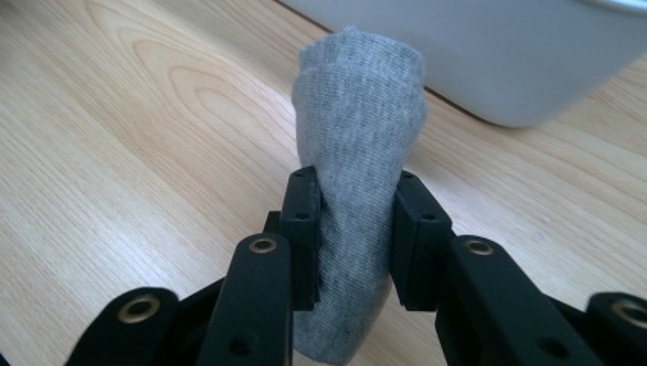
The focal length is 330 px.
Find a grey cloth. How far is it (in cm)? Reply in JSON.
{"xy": [357, 101], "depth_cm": 8.3}
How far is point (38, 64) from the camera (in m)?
0.180
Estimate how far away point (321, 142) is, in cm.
9.0
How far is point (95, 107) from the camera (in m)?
0.171
